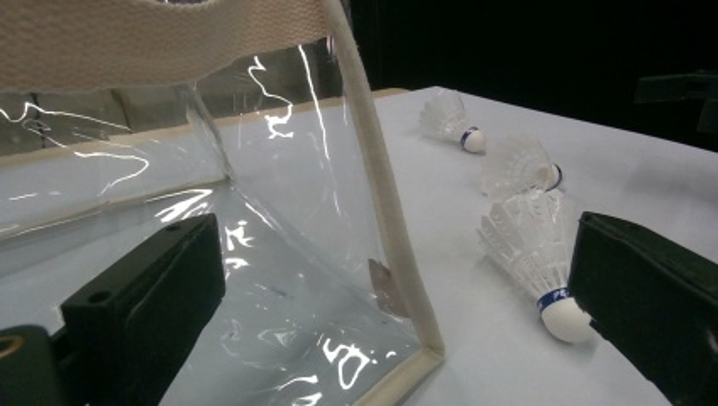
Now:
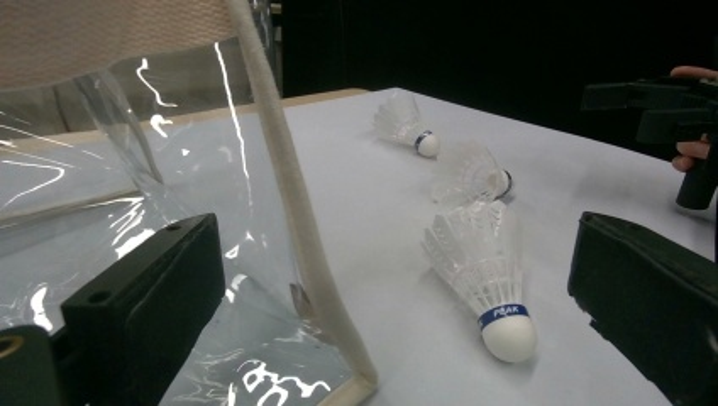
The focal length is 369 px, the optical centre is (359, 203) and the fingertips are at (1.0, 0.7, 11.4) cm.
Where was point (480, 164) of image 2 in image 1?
[529, 158]
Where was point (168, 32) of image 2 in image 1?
[271, 34]
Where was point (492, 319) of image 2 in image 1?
[552, 301]
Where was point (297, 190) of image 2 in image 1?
[384, 171]
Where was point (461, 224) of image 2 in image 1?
[519, 211]
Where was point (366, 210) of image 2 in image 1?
[418, 202]
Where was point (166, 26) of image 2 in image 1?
[270, 29]
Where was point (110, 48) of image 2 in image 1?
[232, 48]
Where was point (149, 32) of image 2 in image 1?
[257, 35]
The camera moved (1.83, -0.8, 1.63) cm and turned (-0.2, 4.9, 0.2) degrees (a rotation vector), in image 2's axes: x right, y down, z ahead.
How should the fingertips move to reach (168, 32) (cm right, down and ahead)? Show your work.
Match in image 1: (271, 34)
Lens distortion: small
Corrected for the turn = (271, 34) rotated by (0.2, -4.9, -0.2) degrees = (236, 29)
Parallax in x = 236 - 168 = 68 px
Pixels from centre = 236 - 359 = -123 px
Depth = (focal length * move right - pixels from centre * move ahead) / parallax = (369 * 1.83 - (-123) * 1.63) / 68 = (675.27 - (-200.49)) / 68 = 875.76 / 68 = 12.9 cm
Right of the camera = (x - centre x) * depth / focal length = (168 - 359) * 12.9 / 369 = -6.7 cm
Down from the camera = (y - centre y) * depth / focal length = (32 - 203) * 12.9 / 369 = -6.0 cm
Offset = (right, down, depth) - fingertips = (-6.7, -6.0, 12.9) - (1.0, 0.7, 11.4) = (-7.7, -6.7, 1.5) cm
Between the fingers? no
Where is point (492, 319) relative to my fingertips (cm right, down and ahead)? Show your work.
Match in image 1: (552, 301)
Lens distortion: small
Corrected for the turn = (552, 301) rotated by (0.2, -4.9, -0.2) degrees = (514, 295)
Parallax in y = 295 - 319 = -24 px
Pixels from centre = 295 - 203 = 92 px
Depth = (focal length * move down - pixels from centre * move ahead) / parallax = (369 * (-0.8) - 92 * 1.63) / (-24) = (-295.2 - 149.96) / (-24) = -445.16 / (-24) = 18.5 cm
Right of the camera = (x - centre x) * depth / focal length = (492 - 359) * 18.5 / 369 = 6.7 cm
Down from the camera = (y - centre y) * depth / focal length = (319 - 203) * 18.5 / 369 = 5.8 cm
Offset = (right, down, depth) - fingertips = (6.7, 5.8, 18.5) - (1.0, 0.7, 11.4) = (5.7, 5.1, 7.1) cm
Between the fingers? no
